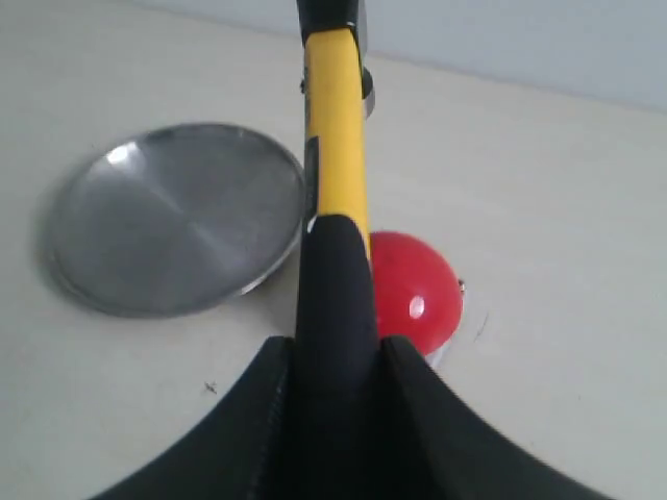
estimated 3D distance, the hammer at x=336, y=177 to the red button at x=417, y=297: 18.7 centimeters
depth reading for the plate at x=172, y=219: 43.7 centimeters
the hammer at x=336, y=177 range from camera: 12.3 centimeters
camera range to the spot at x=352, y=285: 10.8 centimeters
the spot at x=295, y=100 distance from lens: 54.2 centimeters
